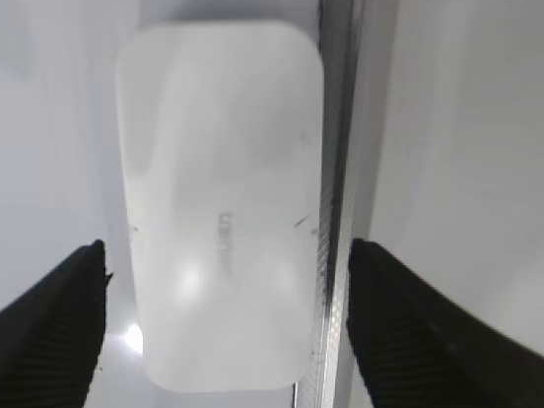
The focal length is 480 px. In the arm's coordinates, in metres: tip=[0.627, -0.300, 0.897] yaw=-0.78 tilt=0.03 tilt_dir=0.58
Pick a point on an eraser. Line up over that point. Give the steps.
Eraser: at (220, 202)
Where the gripper would land: (223, 218)
Error right in the picture ≈ -0.001 m
Error up in the picture ≈ 0.006 m
Picture right, in the arm's axes = (cos(yaw), sin(yaw)) = (cos(-0.78), sin(-0.78)) = (0.711, -0.703)
Picture up, in the arm's axes = (-sin(yaw), cos(yaw)) = (0.703, 0.711)
Move = error right · picture right + error up · picture up = -0.001 · (0.711, -0.703) + 0.006 · (0.703, 0.711) = (0.004, 0.005) m
New position = tip + move = (0.627, -0.300) + (0.004, 0.005) = (0.631, -0.295) m
Length of the move = √(0.004² + 0.005²) = 0.006 m
Lined up to begin with (within 0.02 m)? 0.006 < 0.02, so yes
